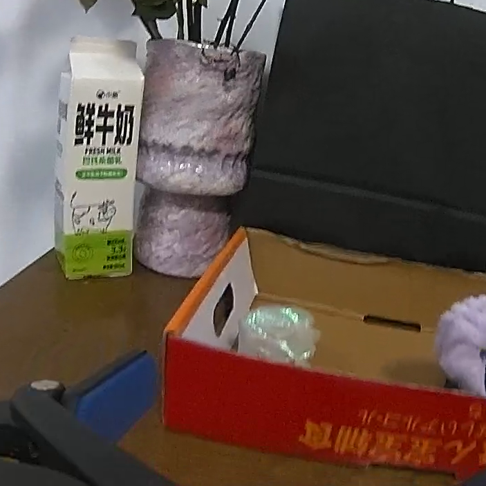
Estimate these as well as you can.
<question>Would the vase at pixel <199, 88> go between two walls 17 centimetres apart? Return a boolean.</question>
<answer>true</answer>
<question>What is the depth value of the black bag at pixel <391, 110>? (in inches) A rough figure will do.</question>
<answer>19 inches</answer>
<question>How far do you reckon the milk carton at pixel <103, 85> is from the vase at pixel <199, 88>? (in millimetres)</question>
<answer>93 millimetres</answer>
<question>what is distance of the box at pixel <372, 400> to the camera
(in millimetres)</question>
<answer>284 millimetres</answer>
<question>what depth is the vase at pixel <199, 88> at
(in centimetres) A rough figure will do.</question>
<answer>47 centimetres</answer>
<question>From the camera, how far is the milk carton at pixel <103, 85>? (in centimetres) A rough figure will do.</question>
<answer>44 centimetres</answer>
